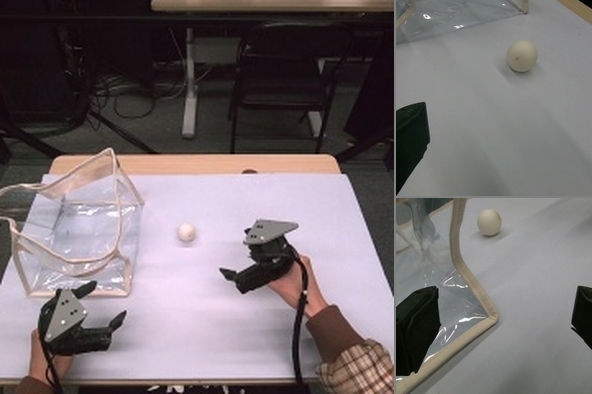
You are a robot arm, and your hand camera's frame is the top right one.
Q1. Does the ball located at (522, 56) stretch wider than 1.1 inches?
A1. Yes

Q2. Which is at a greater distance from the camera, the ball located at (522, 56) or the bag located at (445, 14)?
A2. The bag

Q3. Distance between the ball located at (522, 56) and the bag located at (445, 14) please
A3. Approx. 17.6 centimetres

